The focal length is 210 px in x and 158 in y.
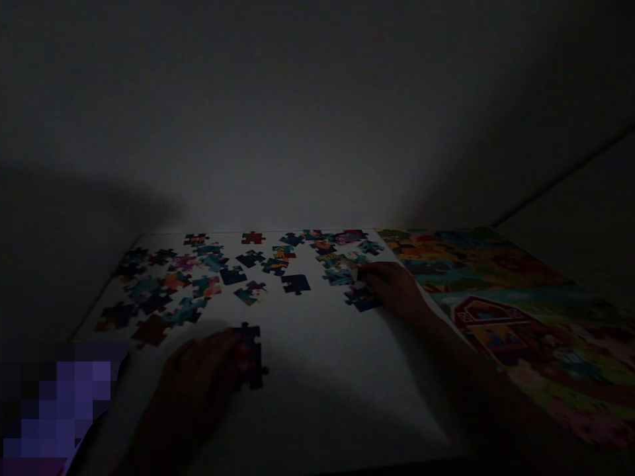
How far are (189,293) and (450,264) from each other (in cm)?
53.3

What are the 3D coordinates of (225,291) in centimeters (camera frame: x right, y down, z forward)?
(-16.2, 12.5, 33.6)

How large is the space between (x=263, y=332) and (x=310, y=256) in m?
0.211

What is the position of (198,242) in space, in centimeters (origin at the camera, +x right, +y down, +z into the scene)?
(-26.9, 1.4, 41.9)

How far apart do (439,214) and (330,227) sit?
29.4 centimetres

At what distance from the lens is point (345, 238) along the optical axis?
0.518 m

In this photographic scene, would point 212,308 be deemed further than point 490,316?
No

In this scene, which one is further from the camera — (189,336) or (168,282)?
(168,282)

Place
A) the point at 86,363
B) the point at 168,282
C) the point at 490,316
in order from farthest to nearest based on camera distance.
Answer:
the point at 490,316 → the point at 168,282 → the point at 86,363

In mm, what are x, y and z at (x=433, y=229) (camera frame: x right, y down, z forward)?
(290, -28, 617)

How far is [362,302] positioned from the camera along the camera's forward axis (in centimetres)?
37.8

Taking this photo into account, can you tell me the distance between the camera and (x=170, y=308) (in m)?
0.292

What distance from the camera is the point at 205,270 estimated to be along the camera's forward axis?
0.365m

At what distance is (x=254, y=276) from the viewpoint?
0.376 metres

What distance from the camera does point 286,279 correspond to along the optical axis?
0.384 meters

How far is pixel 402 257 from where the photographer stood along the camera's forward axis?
0.499m

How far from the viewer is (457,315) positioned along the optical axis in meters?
0.398

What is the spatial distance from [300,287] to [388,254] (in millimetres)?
233

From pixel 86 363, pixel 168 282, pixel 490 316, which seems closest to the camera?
pixel 86 363

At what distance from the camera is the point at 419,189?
0.610 m

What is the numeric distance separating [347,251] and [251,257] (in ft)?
0.696

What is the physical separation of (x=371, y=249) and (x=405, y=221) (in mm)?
169

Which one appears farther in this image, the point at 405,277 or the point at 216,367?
the point at 405,277
